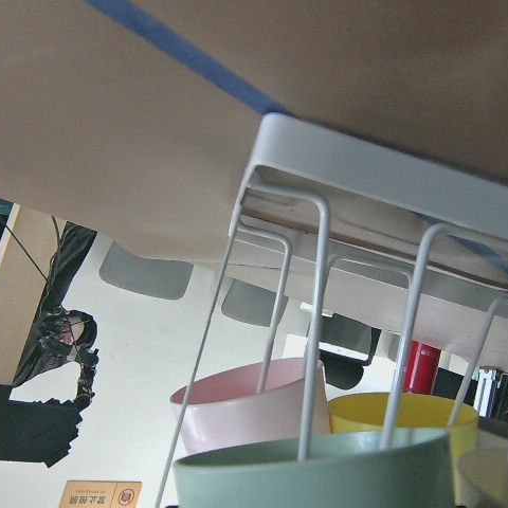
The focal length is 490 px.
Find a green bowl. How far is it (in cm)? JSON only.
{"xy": [347, 473], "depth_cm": 12.6}
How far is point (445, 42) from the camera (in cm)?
8.6
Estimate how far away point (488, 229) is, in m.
0.133
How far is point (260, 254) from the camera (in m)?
0.376
